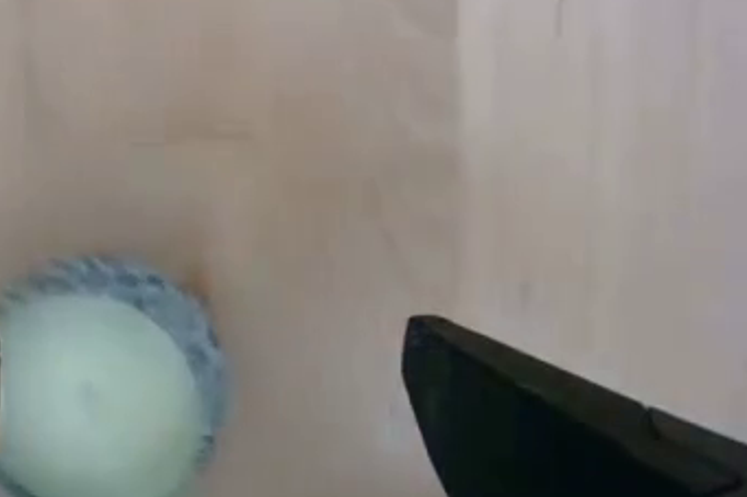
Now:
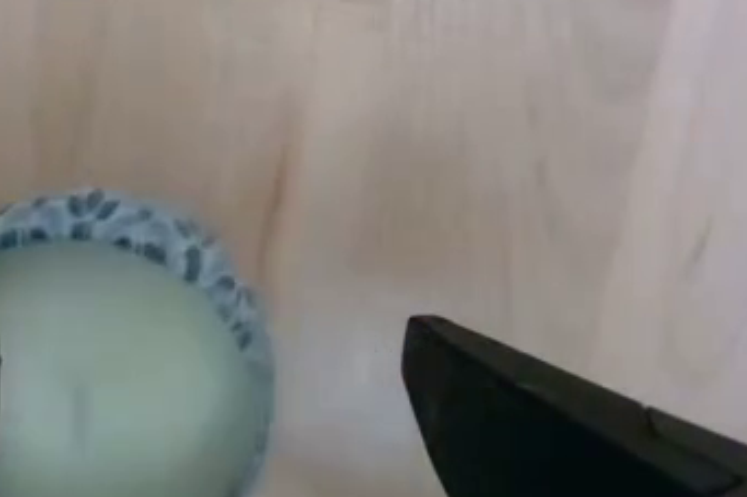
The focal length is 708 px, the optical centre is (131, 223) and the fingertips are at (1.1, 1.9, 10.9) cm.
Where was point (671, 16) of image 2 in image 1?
[461, 121]
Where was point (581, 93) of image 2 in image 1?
[408, 179]
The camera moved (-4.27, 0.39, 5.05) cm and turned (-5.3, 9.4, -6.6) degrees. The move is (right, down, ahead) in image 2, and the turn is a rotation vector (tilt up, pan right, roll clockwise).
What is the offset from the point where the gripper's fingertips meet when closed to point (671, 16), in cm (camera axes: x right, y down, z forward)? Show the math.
In image 1: (461, 121)
Lens distortion: small
Without the rotation = (461, 121) rotated by (5.3, -9.4, 6.6) degrees = (345, 92)
Shift in x = 345 - 671 = -326 px
Pixels from centre = 345 - 131 = 214 px
Depth = (focal length × move right - pixels from centre × move ahead) / shift = (708 × (-4.27) - 214 × 5.05) / (-326) = (-3023.16 - 1080.7) / (-326) = -4103.86 / (-326) = 12.6 cm
Right of the camera = (x - centre x) × depth / focal length = (671 - 131) × 12.6 / 708 = 9.6 cm
Down from the camera = (y - centre y) × depth / focal length = (16 - 223) × 12.6 / 708 = -3.7 cm
Offset = (right, down, depth) - fingertips = (9.6, -3.7, 12.6) - (1.1, 1.9, 10.9) = (8.5, -5.6, 1.7) cm
Is that point where the fingertips would close? no
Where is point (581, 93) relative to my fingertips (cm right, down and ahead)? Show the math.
In image 1: (408, 179)
Lens distortion: small
Without the rotation = (408, 179) rotated by (5.3, -9.4, 6.6) degrees = (290, 141)
Shift in x = 290 - 581 = -291 px
Pixels from centre = 290 - 131 = 159 px
Depth = (focal length × move right - pixels from centre × move ahead) / shift = (708 × (-4.27) - 159 × 5.05) / (-291) = (-3023.16 - 802.95) / (-291) = -3826.11 / (-291) = 13.1 cm
Right of the camera = (x - centre x) × depth / focal length = (581 - 131) × 13.1 / 708 = 8.3 cm
Down from the camera = (y - centre y) × depth / focal length = (93 - 223) × 13.1 / 708 = -2.4 cm
Offset = (right, down, depth) - fingertips = (8.3, -2.4, 13.1) - (1.1, 1.9, 10.9) = (7.2, -4.3, 2.2) cm
Is that point where the fingertips would close? no
